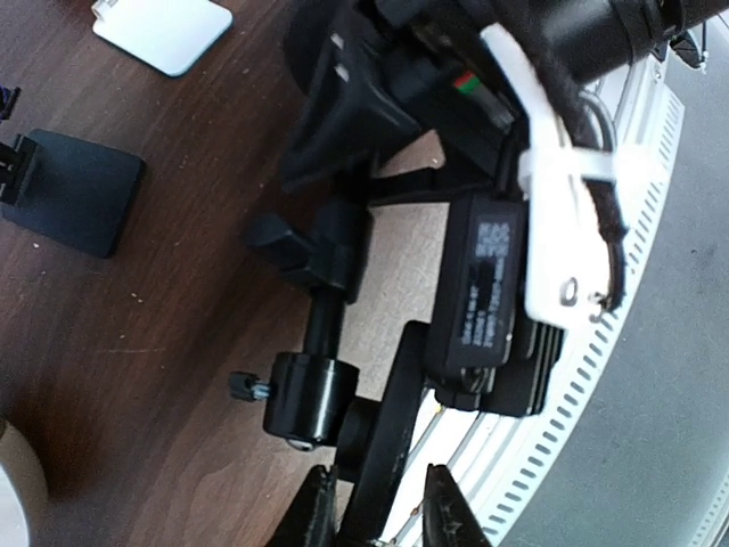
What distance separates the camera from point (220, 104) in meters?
0.22

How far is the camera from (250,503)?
0.22m

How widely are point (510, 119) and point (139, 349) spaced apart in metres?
0.24

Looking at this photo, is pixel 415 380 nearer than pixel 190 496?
Yes

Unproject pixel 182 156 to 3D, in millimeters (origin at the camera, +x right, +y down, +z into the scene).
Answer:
(-125, -84, 220)

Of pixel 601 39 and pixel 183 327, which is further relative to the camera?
pixel 183 327

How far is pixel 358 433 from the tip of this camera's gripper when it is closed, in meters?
0.02

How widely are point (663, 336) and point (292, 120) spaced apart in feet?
1.18

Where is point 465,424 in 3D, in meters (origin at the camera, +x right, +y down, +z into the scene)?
(0.063, 0.096, 0.248)

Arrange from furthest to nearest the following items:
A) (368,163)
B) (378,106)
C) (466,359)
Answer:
(368,163), (378,106), (466,359)

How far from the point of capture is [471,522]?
0.07 m

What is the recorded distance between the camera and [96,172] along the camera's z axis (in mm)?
202

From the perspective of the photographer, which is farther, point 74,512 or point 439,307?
point 74,512

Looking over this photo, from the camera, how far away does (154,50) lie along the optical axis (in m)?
0.21

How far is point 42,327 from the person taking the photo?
0.651 ft

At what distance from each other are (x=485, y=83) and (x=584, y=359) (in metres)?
0.25

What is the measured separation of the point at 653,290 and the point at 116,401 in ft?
1.42

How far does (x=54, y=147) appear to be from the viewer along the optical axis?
0.20 m

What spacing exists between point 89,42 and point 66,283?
19.2 cm

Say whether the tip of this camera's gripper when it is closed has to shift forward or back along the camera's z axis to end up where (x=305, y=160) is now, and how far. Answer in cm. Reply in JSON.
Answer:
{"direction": "forward", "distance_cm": 4.7}

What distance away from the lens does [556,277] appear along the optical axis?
0.07 meters

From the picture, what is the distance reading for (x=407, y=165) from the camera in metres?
0.24

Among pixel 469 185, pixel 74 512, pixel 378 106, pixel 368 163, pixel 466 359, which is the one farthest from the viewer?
pixel 74 512

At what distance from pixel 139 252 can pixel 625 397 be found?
391 mm

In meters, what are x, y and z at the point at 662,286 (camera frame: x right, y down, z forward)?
(0.263, 0.001, 0.283)

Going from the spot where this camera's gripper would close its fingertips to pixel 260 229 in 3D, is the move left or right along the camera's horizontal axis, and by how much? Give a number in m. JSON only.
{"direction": "left", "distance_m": 0.044}

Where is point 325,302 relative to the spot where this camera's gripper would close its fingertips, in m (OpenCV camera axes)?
(-0.020, -0.046, 0.053)
